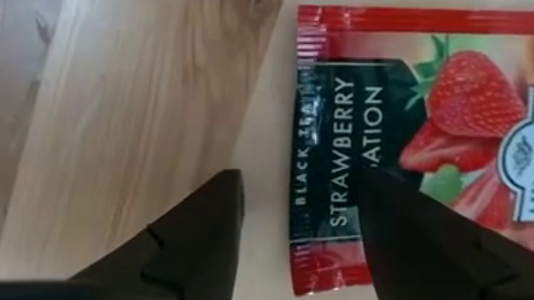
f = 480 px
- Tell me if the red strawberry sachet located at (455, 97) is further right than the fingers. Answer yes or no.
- yes
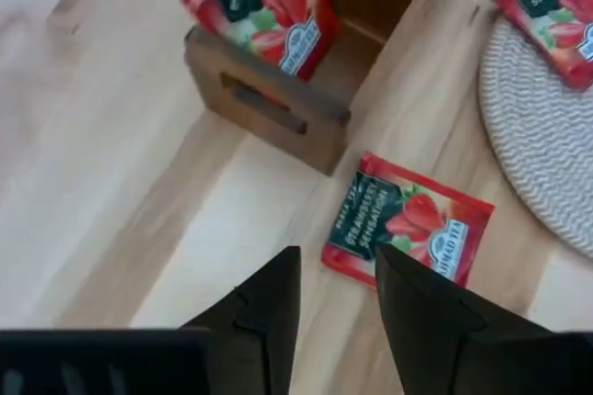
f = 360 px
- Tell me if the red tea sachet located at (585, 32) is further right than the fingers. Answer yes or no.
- yes
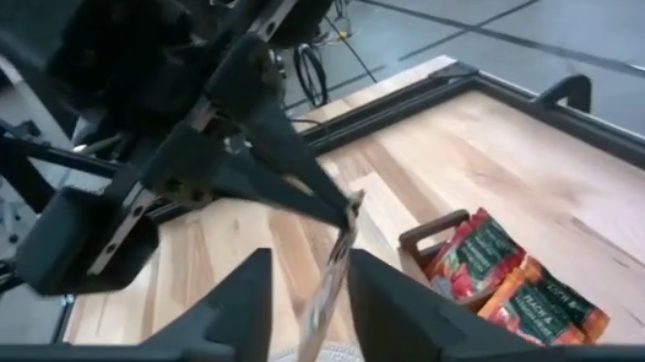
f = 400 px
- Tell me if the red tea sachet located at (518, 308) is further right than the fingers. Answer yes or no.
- yes
